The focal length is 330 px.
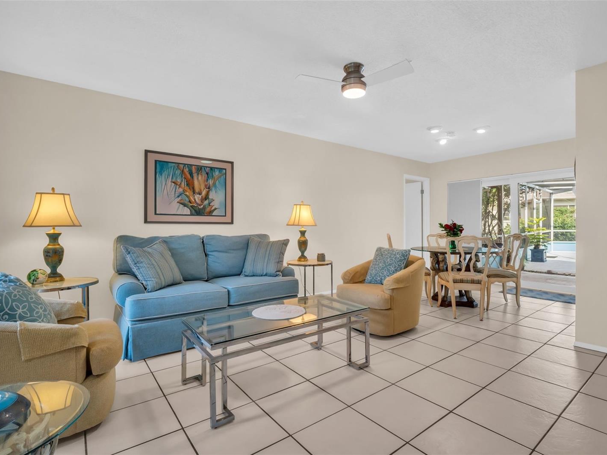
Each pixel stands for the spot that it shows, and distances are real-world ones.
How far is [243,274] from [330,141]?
271cm

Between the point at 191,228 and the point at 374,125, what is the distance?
276 centimetres

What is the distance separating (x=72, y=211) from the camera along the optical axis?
2.91 metres

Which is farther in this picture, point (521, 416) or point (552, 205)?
point (552, 205)

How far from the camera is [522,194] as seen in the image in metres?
5.64

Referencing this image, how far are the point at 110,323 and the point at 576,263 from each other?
3.86m

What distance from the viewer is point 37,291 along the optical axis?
8.56ft

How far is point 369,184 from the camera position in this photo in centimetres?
588

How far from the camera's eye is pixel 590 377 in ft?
7.54

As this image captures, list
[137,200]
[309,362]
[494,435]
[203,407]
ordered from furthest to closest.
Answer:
[137,200]
[309,362]
[203,407]
[494,435]

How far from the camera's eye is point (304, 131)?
15.6ft

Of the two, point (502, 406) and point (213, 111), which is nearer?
point (502, 406)

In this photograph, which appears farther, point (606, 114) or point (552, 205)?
point (552, 205)

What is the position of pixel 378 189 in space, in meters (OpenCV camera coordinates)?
(1.41, -0.71, 6.03)

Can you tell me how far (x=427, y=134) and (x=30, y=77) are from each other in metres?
4.67

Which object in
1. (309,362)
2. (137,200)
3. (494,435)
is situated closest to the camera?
(494,435)

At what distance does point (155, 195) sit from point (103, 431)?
8.19 feet

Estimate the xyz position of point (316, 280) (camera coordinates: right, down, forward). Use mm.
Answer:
(218, 833, 5105)

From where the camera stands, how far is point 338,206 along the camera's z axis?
542cm

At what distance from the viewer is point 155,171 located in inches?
147

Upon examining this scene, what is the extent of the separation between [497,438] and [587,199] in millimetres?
2364

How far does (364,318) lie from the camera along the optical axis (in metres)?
2.63

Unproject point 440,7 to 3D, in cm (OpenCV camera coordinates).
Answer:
(87, -139, 202)
